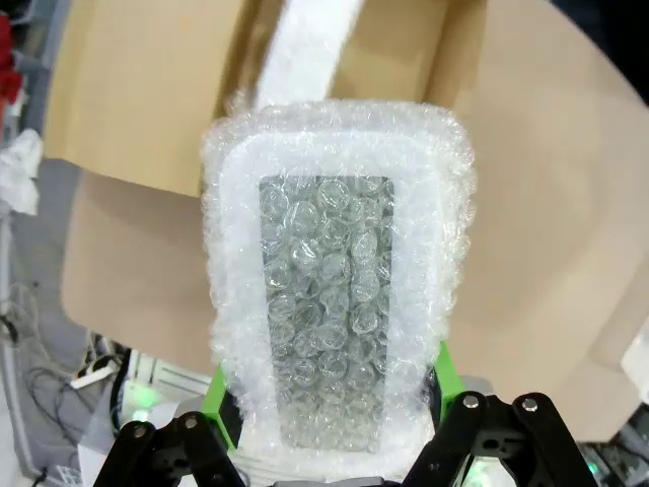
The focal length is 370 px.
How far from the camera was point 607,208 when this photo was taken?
412mm

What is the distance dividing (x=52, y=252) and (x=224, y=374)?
58.02 inches

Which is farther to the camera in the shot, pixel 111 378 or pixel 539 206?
pixel 111 378

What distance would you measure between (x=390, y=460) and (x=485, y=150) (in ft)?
1.118

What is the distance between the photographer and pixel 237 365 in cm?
11.3

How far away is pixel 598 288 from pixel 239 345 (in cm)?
56.8

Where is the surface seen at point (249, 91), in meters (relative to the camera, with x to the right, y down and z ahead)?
(-0.058, -0.118, 0.255)

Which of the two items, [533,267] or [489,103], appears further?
[533,267]

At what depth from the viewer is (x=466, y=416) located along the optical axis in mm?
88

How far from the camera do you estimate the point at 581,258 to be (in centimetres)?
43.4

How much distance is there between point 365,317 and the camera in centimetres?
10.6

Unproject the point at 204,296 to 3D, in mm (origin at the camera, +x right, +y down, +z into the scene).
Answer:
(-135, 52, 388)

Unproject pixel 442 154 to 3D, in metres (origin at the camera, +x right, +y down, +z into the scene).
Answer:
(0.030, -0.025, 0.092)

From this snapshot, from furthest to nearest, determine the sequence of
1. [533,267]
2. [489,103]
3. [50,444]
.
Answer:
[50,444] > [533,267] > [489,103]

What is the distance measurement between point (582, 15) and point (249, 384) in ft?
2.556

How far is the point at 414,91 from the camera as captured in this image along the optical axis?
13.39 inches

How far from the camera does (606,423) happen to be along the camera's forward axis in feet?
2.053

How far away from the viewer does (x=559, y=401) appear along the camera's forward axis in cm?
54.6

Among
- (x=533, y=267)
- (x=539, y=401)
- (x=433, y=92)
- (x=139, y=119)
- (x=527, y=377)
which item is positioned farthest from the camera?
(x=527, y=377)

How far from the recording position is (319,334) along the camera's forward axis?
10.8 centimetres

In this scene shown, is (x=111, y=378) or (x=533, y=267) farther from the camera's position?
(x=111, y=378)

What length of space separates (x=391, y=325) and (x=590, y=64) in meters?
0.466

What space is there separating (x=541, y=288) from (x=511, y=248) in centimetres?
9.0
